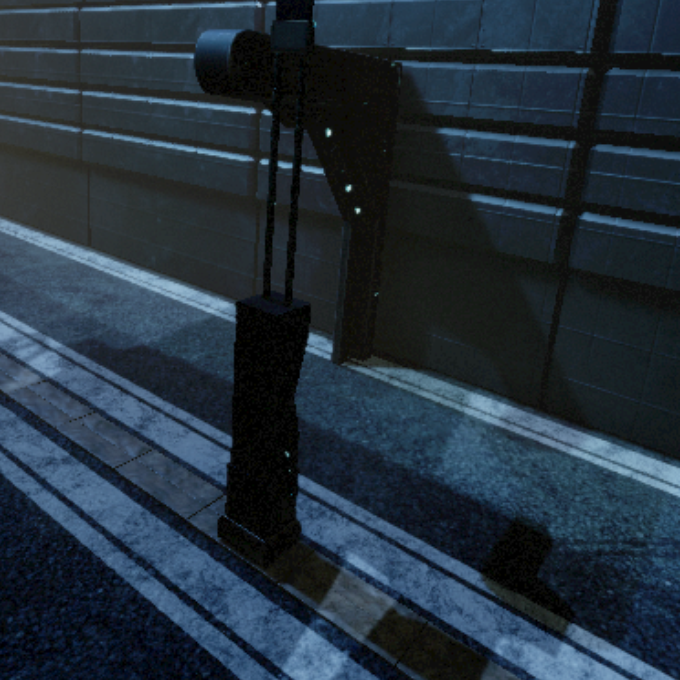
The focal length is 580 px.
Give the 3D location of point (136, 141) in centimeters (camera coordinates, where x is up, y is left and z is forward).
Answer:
(455, 464, 1282)

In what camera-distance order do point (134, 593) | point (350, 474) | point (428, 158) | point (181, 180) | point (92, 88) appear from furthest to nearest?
point (92, 88)
point (181, 180)
point (428, 158)
point (350, 474)
point (134, 593)

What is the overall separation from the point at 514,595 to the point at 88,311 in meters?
8.95

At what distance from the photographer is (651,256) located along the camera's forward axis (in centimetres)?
737

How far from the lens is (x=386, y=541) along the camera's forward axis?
6295 millimetres

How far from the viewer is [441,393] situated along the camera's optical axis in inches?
370

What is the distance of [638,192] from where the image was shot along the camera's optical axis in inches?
285

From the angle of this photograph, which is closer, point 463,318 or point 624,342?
point 624,342

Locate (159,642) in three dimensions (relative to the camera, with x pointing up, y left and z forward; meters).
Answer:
(-2.35, 1.43, 5.05)

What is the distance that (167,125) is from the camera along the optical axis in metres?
12.1

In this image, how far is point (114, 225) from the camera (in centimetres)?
1446

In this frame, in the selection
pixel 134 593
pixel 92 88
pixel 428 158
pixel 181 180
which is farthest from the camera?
pixel 92 88

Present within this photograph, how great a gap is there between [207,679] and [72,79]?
13.8m

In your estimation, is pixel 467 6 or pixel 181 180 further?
pixel 181 180

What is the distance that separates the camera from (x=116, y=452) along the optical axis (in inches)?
285

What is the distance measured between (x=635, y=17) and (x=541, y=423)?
5591 millimetres

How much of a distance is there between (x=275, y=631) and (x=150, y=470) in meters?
2.57

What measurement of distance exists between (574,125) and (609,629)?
18.8ft

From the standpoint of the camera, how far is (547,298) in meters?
8.54

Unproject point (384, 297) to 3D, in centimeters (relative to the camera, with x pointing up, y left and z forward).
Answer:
(81, -79, 1022)

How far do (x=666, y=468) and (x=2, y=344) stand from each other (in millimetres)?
10105

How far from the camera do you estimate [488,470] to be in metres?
7.60

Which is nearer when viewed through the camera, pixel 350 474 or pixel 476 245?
pixel 350 474
